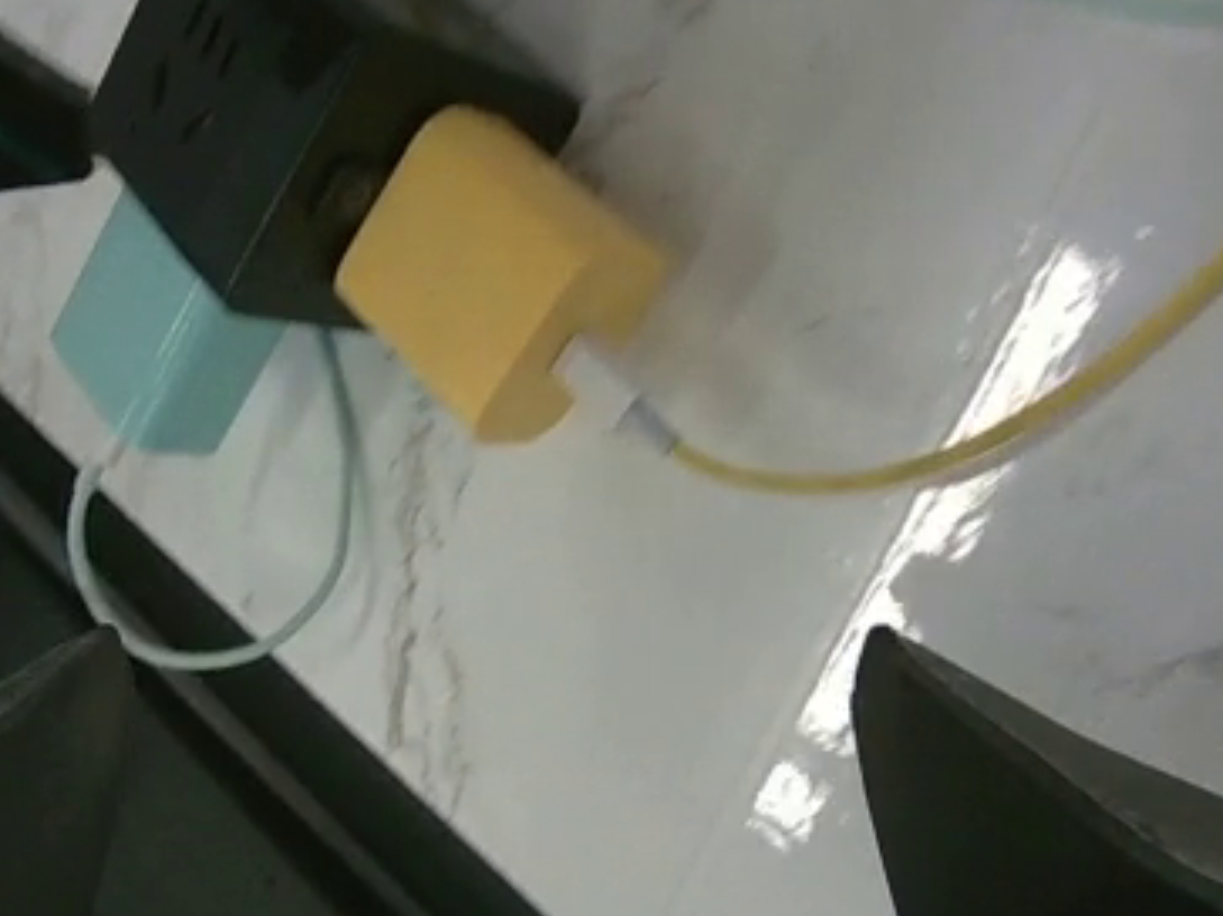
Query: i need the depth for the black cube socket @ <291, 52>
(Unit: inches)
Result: 8.6
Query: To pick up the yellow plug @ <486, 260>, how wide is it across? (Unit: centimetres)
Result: 4.2
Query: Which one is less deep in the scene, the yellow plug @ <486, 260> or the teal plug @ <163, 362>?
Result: yellow plug
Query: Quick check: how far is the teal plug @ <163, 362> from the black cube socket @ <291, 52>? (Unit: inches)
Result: 2.6
